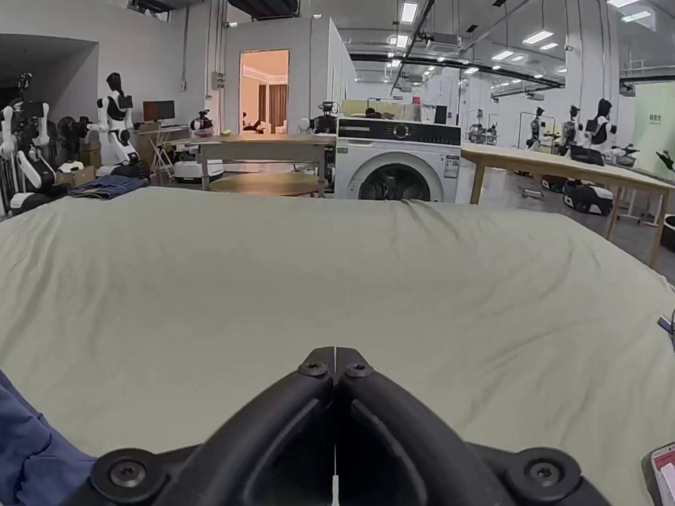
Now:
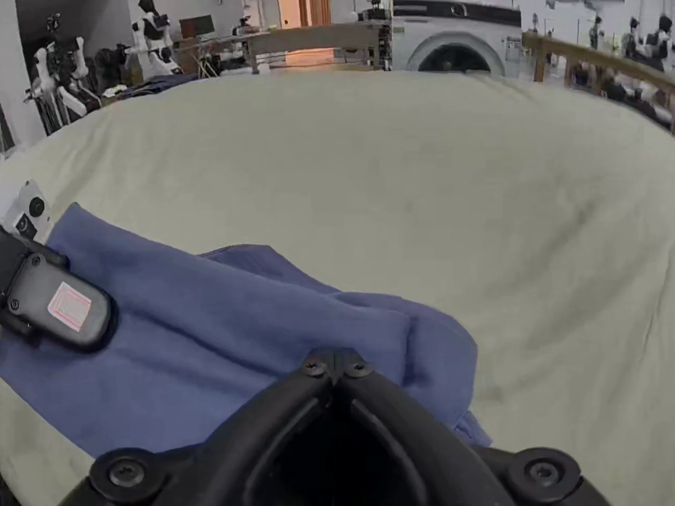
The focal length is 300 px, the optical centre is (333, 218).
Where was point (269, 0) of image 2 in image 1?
[230, 93]
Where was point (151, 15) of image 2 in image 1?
[117, 94]
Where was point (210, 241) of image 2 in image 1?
[142, 433]
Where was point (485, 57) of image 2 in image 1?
[424, 175]
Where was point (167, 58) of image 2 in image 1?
[126, 141]
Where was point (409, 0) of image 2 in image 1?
[356, 115]
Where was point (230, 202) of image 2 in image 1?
[157, 392]
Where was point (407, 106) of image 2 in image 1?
[332, 267]
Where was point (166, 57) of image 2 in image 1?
[124, 140]
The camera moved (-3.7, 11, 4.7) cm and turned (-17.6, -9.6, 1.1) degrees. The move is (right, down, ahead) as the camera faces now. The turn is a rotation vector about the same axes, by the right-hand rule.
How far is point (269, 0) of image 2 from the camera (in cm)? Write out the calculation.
Match in image 1: (230, 93)
Lens distortion: too large to triangulate
Depth by eye ≈ 518.8 cm
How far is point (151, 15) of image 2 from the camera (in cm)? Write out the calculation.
Match in image 1: (117, 94)
Lens distortion: too large to triangulate
Depth by eye ≈ 263.8 cm
